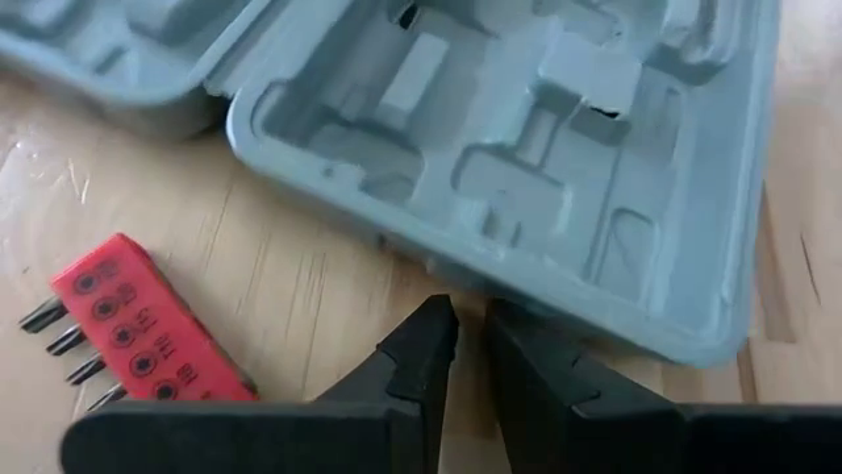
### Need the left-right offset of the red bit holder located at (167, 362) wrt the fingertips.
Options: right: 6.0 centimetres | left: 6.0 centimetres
left: 6.0 centimetres

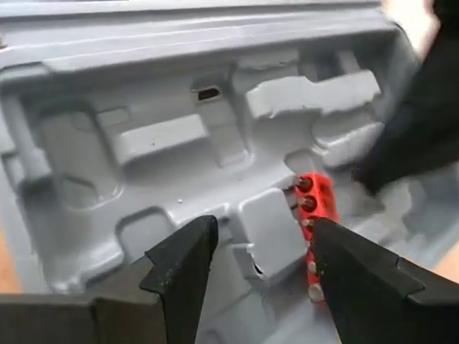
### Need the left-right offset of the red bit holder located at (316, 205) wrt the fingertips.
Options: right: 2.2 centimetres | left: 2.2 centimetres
right: 2.2 centimetres

